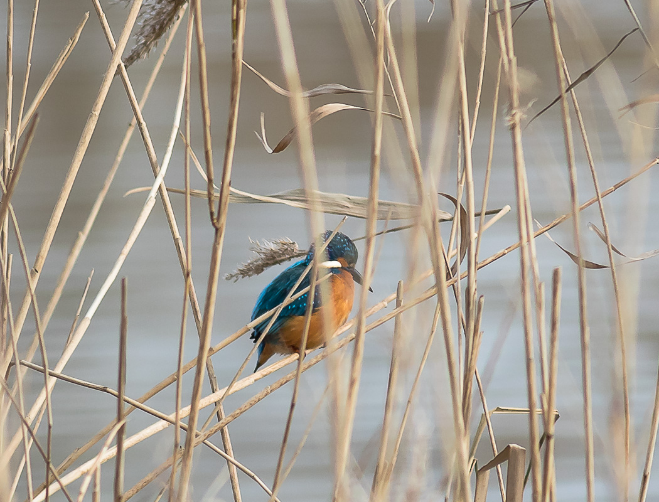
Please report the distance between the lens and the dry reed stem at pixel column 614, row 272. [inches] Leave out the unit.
36.8
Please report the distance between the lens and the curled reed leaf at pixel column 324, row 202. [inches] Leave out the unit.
36.9
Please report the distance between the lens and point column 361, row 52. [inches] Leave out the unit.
35.2
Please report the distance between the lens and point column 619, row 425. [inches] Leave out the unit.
36.9
